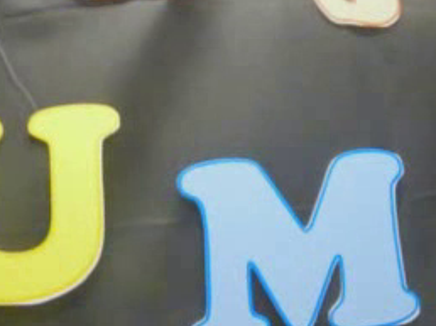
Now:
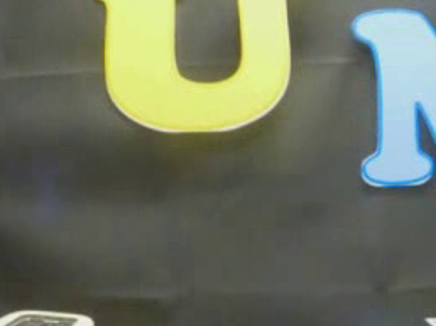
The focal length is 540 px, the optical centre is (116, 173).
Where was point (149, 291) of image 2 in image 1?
out of view
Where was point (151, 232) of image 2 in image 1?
out of view
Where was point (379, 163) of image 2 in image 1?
out of view
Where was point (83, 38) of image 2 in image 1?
out of view
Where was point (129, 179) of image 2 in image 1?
out of view
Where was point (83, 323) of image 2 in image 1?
out of view
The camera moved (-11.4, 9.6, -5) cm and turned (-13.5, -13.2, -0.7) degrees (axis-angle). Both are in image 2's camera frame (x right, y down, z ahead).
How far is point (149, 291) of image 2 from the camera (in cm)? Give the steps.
Match in image 1: out of view, so can't triangulate
Depth: about 86.3 cm
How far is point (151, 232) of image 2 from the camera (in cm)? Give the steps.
Match in image 1: out of view, so can't triangulate
Depth: about 86.8 cm
